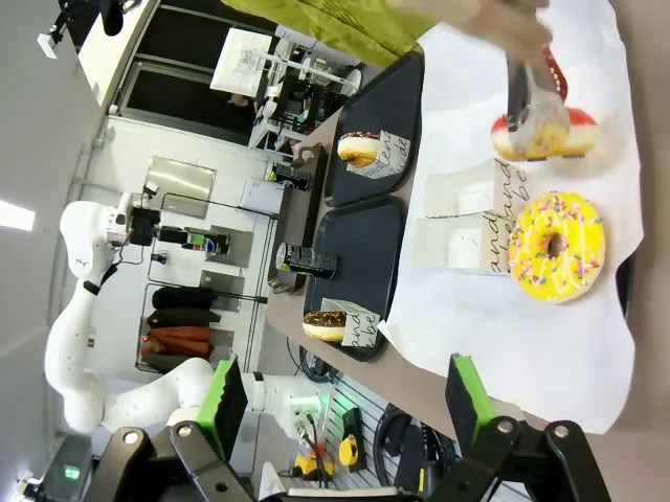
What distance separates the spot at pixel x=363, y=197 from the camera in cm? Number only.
66.4
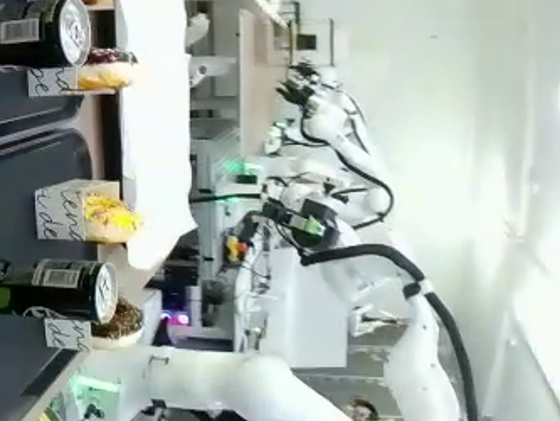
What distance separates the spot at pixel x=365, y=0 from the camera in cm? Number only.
465.3
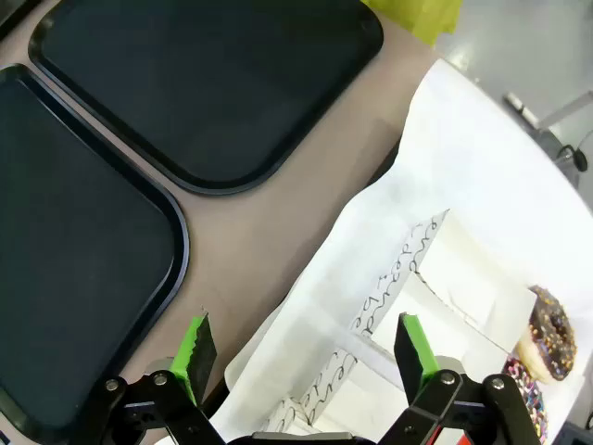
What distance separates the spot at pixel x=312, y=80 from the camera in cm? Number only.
20.3
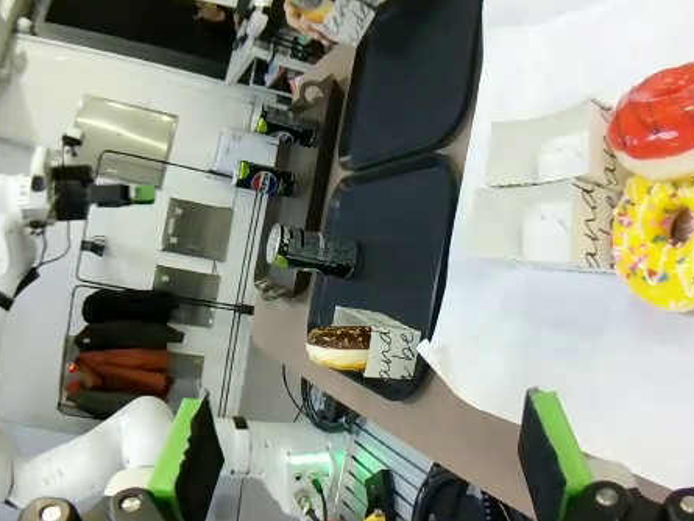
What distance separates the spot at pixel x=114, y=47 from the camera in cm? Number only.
372.8
